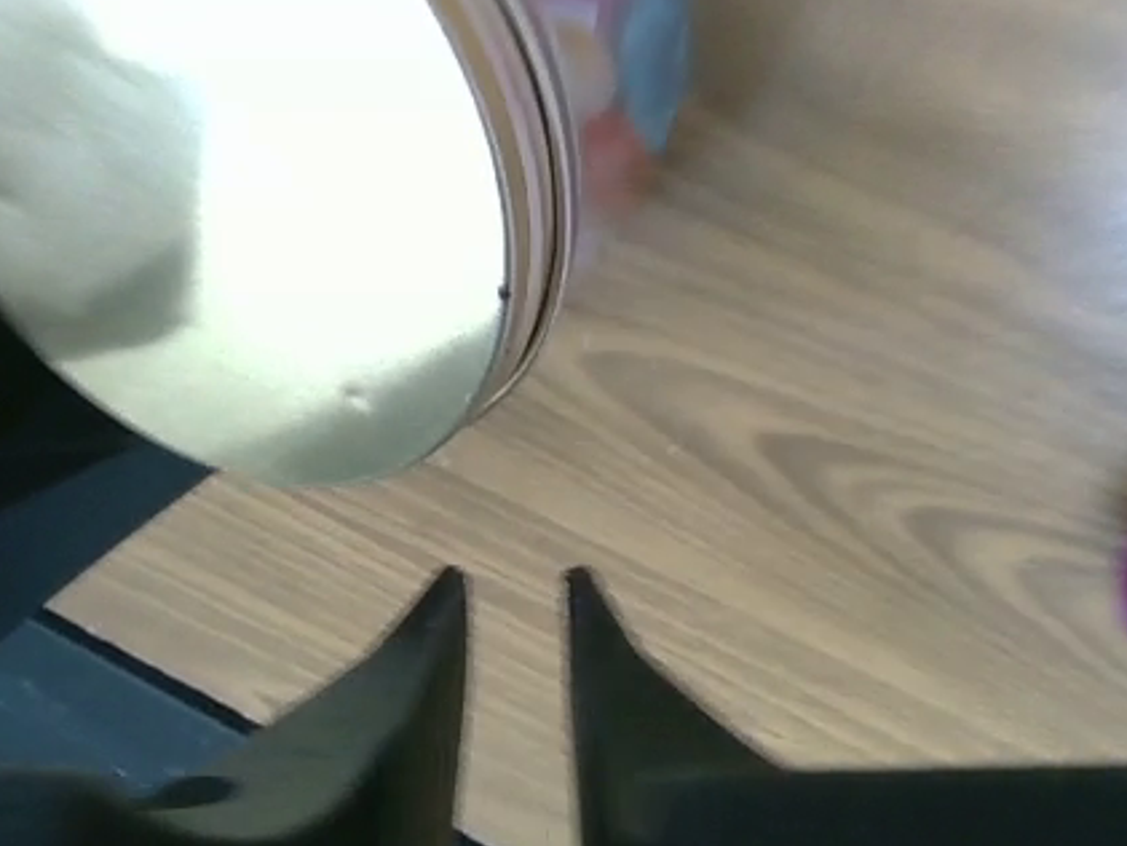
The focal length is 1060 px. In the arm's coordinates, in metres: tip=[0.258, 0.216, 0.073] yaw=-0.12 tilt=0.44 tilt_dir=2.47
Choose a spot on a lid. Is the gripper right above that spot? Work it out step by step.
Lid: pixel (223, 108)
Where the gripper would land: (642, 376)
Gap right in the picture ≈ -0.025 m
Gap up in the picture ≈ 0.069 m
Picture right, in the arm's axes = (cos(yaw), sin(yaw)) = (cos(-0.12), sin(-0.12)) = (0.993, -0.120)
Picture up, in the arm's axes = (-sin(yaw), cos(yaw)) = (0.120, 0.993)
Move = gap right × picture right + gap up × picture up = -0.025 × (0.993, -0.120) + 0.069 × (0.120, 0.993) = (-0.017, 0.072) m
New position = tip + move = (0.258, 0.216) + (-0.017, 0.072) = (0.241, 0.288) m
Length of the move = √((-0.017)² + 0.072²) = 0.074 m
Lined up (within 0.02 m)? 0.074 ≥ 0.02, so no
